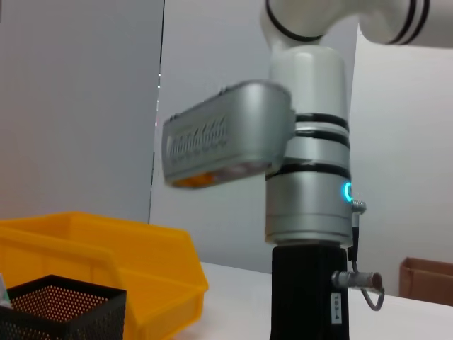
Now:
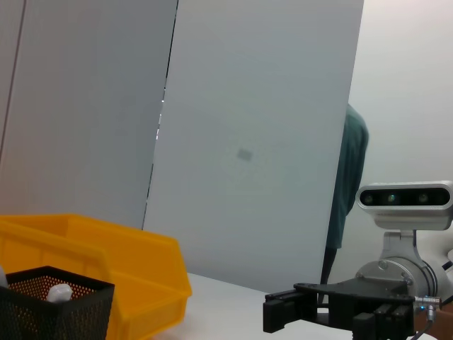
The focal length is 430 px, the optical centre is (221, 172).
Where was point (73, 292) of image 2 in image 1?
[81, 302]
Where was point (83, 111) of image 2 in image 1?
[76, 102]
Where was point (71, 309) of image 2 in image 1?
[78, 326]
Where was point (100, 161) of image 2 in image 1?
[99, 154]
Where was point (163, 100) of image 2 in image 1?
[158, 85]
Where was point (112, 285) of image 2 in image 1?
[124, 291]
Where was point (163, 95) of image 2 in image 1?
[159, 80]
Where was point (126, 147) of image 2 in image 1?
[125, 137]
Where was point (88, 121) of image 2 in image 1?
[82, 113]
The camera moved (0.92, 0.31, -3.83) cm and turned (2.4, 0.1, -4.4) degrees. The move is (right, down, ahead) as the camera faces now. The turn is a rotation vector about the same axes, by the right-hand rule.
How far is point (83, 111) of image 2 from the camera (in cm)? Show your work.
Same point in image 1: (76, 102)
Lens distortion: small
Without the rotation = (76, 102) rotated by (-2.4, -0.1, 4.4) degrees = (81, 109)
Disparity in x = 81 - 83 = -2 px, too small to triangulate
Depth by eye ≈ 70.3 cm
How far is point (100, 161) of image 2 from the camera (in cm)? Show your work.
Same point in image 1: (99, 154)
Lens distortion: small
Without the rotation = (99, 154) rotated by (-2.4, -0.1, 4.4) degrees = (99, 163)
Disparity in y = 163 - 161 = 2 px, too small to triangulate
Depth by eye ≈ 76.9 cm
